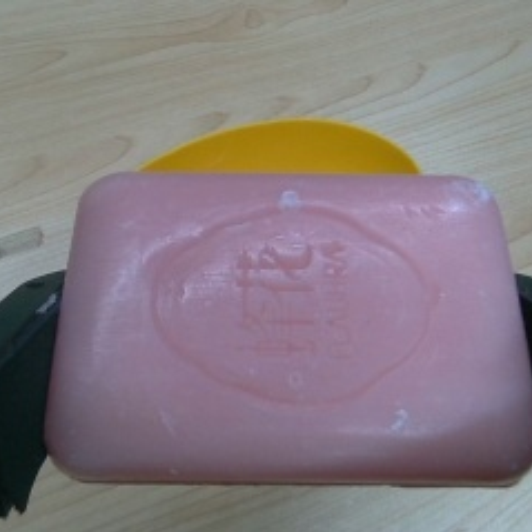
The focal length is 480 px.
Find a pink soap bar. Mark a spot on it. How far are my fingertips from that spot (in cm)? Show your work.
Where the fingertips would meet: at (277, 295), depth ≈ 11.2 cm
Pink soap bar: at (290, 339), depth ≈ 7.4 cm
Ahead = object depth - fingertip depth = 7.4 - 11.2 = -3.8 cm
Right of the fingertips ≈ -0.2 cm
Down from the fingertips ≈ 0.5 cm
Straight-line distance = √(ahead² + right² + down²) = √((-3.8)² + (-0.2)² + 0.5²) = 3.8 cm
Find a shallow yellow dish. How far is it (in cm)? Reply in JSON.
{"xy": [288, 145], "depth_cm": 17.7}
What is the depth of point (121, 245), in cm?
8.0
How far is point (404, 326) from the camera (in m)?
0.075
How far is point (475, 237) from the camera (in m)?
0.080
